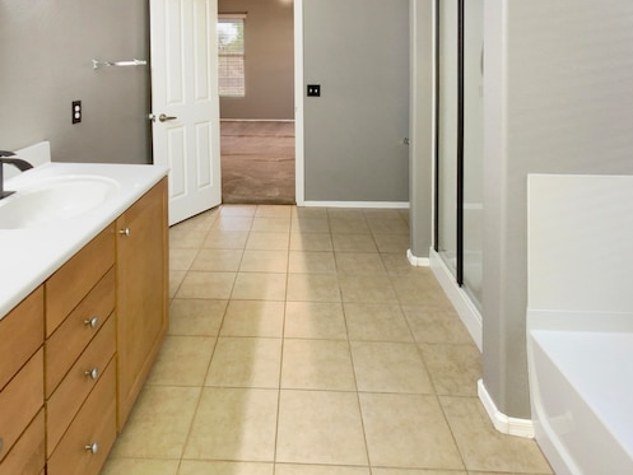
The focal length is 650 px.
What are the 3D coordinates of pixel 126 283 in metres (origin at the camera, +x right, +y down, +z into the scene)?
(-0.62, 0.15, 2.09)

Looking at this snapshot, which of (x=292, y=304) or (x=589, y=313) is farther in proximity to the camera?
(x=292, y=304)

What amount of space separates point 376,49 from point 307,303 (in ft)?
9.55

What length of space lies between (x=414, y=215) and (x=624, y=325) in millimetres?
2047

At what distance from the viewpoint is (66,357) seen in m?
1.51

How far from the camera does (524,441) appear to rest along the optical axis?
2.18m

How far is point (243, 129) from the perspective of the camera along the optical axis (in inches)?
472

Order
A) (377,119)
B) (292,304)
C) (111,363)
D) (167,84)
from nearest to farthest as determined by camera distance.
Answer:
(111,363) → (292,304) → (167,84) → (377,119)

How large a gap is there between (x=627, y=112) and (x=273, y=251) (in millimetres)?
2692

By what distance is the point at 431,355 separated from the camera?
2840mm

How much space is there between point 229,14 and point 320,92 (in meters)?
7.84

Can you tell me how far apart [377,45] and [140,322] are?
3.95 meters

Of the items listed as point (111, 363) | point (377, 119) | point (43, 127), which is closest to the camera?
point (111, 363)

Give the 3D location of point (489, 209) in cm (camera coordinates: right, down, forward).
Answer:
(58, -9, 224)

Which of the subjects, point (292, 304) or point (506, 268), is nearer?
point (506, 268)

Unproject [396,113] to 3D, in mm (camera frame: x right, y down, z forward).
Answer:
(684, -1058, 5651)

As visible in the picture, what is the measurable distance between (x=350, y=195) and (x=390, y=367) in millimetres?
3207

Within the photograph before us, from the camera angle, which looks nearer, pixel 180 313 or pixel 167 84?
pixel 180 313

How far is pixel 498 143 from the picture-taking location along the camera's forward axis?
2.12 metres

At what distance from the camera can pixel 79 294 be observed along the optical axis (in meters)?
1.61

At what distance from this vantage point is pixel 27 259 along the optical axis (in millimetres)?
1409

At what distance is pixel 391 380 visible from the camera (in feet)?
8.58

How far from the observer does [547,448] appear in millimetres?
2067
